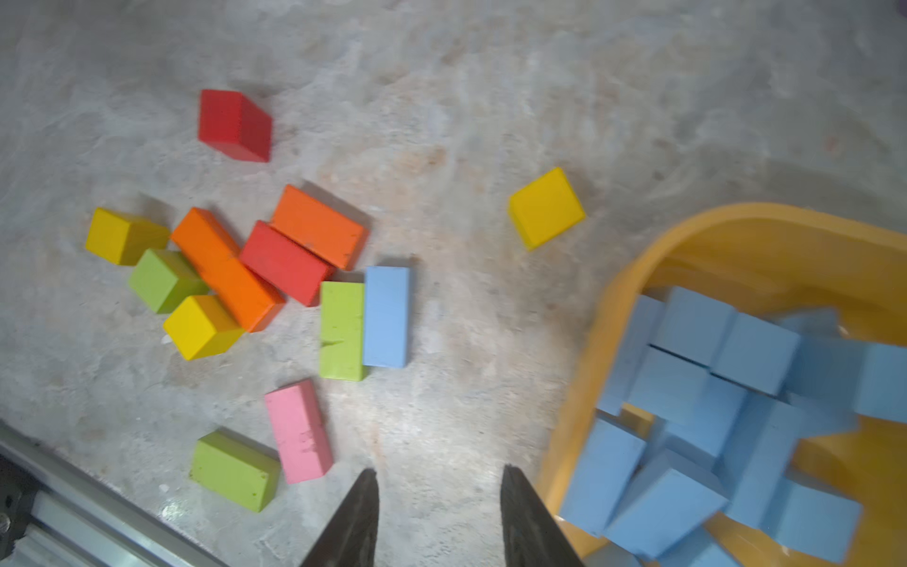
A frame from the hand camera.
To bring the tool in line with the green brick, nudge it left.
